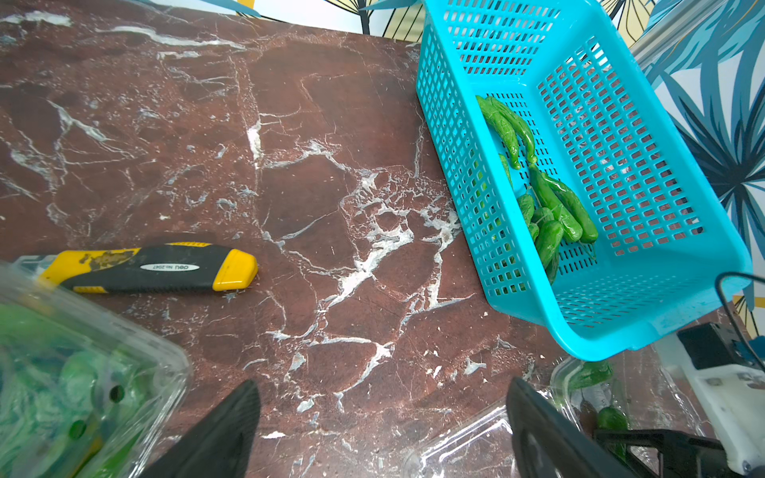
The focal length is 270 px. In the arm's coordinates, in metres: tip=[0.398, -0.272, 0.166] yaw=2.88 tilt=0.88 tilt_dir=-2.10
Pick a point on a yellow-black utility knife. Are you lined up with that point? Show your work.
Yellow-black utility knife: pixel (176, 266)
Going straight down, the gripper lands at: (328, 366)
Gap right in the image ≈ -0.120 m
Gap up in the image ≈ 0.067 m
Image right, in the arm's axes = (cos(yaw), sin(yaw)) = (cos(2.88), sin(2.88)) = (-0.966, 0.259)
Image up, in the arm's axes = (-sin(yaw), cos(yaw)) = (-0.259, -0.966)
Move = gap right * image right + gap up * image up = -0.120 * (-0.966, 0.259) + 0.067 * (-0.259, -0.966) = (0.099, -0.096) m
Goal = tip + move = (0.398, -0.272) + (0.099, -0.096) = (0.497, -0.368) m
Length of the move = sqrt(0.099^2 + (-0.096)^2) = 0.138 m
Lined up (within 0.02 m)? 0.138 >= 0.02, so no
